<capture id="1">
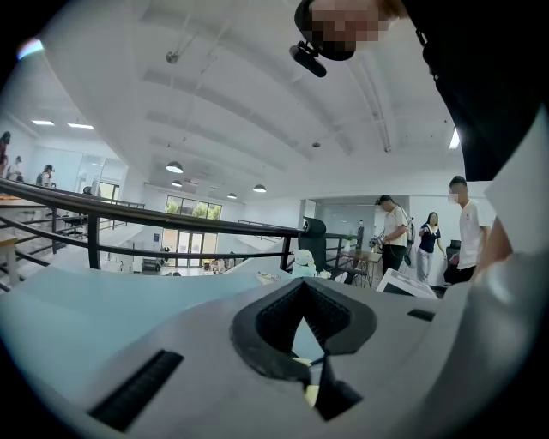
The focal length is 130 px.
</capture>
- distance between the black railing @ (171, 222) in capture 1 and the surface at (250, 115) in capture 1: 358 cm
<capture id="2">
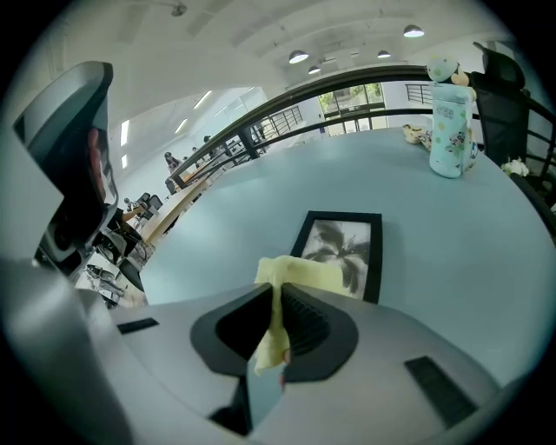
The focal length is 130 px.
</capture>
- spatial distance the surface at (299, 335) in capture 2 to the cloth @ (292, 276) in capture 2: 5 cm
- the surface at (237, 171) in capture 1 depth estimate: 577 cm
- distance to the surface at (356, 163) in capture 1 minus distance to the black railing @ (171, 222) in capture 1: 297 cm
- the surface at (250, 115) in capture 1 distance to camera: 291 cm
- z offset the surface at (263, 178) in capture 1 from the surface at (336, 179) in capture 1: 234 cm
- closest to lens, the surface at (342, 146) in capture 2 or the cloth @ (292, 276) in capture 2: the cloth @ (292, 276) in capture 2
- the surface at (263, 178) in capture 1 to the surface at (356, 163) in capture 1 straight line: 424 cm
